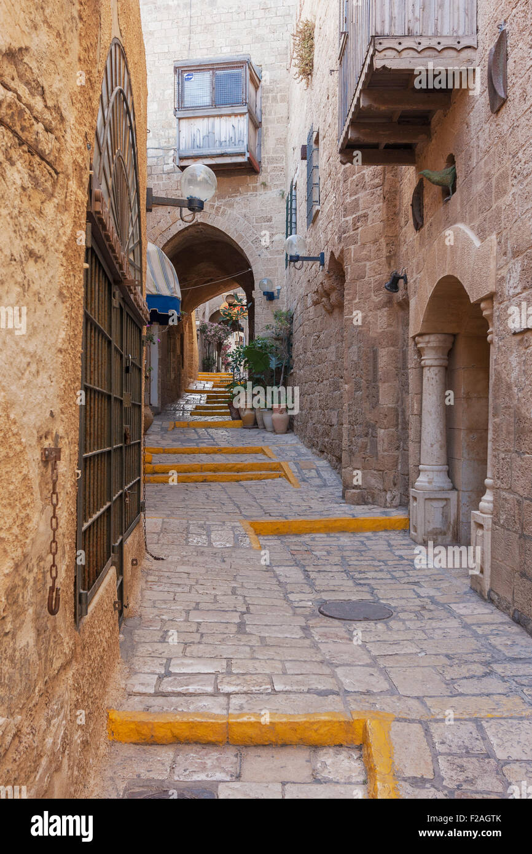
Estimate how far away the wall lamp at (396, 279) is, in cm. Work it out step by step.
Endpoints: (402, 273), (391, 292)
Actual size: about 27.4 cm
Apparent size = sqrt((402 - 391)^2 + (292 - 273)^2) = 22 px
Focal length: about 640 px
Distance = focal length * actual size / apparent size = 640 * 27.4 / 22 = 797.1 cm
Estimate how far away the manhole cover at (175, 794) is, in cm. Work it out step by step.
Endpoints: (123, 794), (215, 794)
Actual size: about 34.3 cm
Apparent size = 215 - 123 = 92 px
Distance = focal length * actual size / apparent size = 640 * 34.3 / 92 = 238.6 cm
